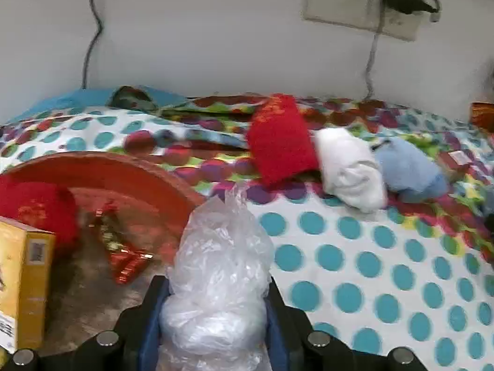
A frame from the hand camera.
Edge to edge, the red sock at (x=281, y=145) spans 6 centimeters.
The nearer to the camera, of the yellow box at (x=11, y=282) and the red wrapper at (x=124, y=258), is the yellow box.
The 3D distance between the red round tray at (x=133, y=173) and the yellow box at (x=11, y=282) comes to 13 centimeters.
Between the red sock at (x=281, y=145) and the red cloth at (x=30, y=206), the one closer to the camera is the red cloth.
